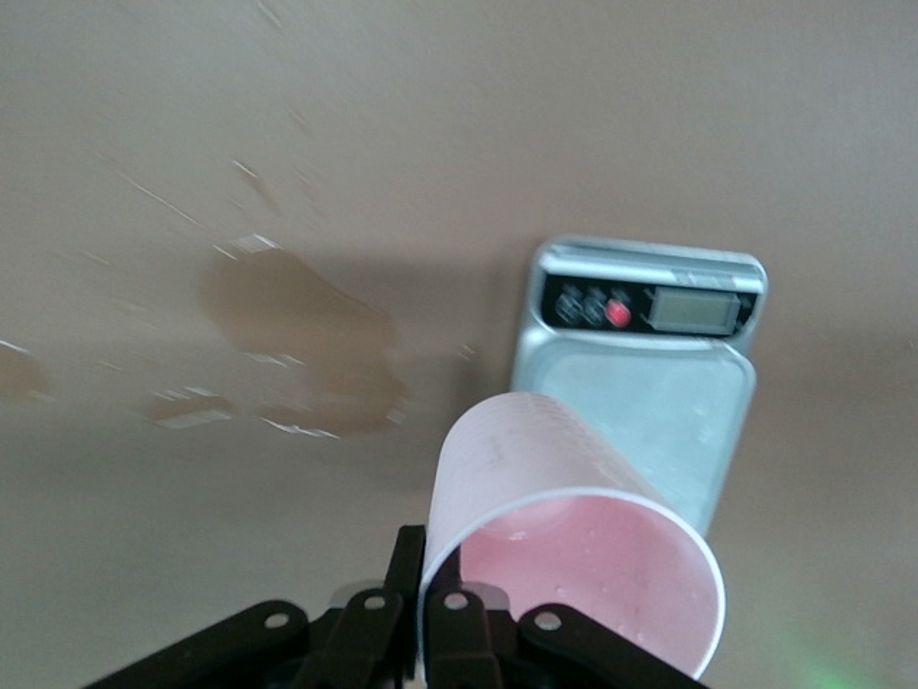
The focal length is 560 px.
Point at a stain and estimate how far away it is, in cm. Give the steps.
Position in the image: (278, 312)
Endpoints: (256, 235), (358, 432)
Size in pixels = sqrt((358 - 256)^2 + (432 - 235)^2) = 222 px
Real size ≈ 12.4 cm
Depth = focal length * real size / size in pixels = 560 * 12.4 / 222 = 31.3 cm
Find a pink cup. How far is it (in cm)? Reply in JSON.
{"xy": [552, 517], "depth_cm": 21.3}
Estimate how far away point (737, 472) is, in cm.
40.7
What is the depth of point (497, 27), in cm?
26.5
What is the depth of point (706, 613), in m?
0.144
